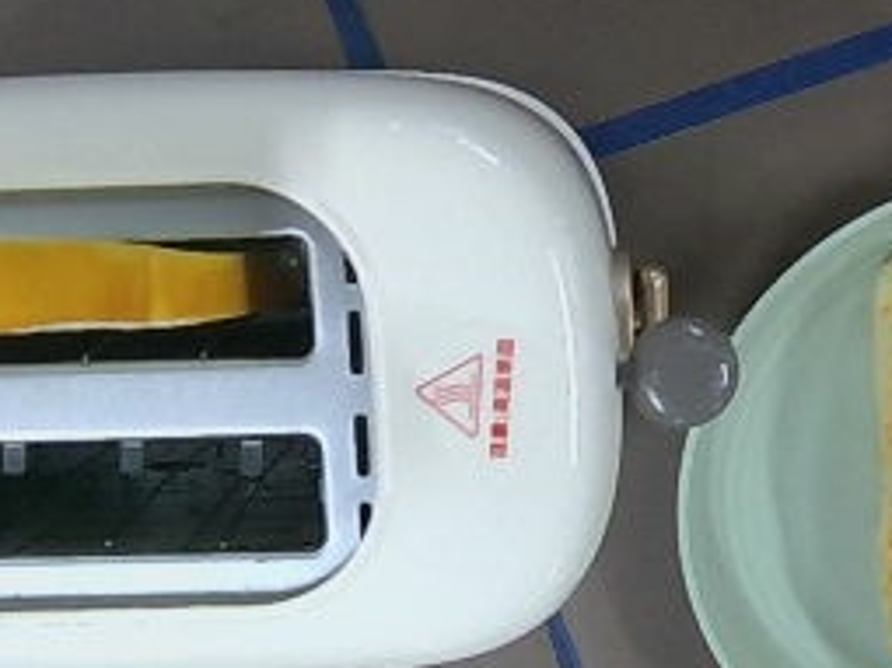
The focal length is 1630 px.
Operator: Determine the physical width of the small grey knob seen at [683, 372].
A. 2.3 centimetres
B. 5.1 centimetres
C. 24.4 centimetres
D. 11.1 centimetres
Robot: A.
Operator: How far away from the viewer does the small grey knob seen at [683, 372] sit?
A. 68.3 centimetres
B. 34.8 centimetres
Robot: B.
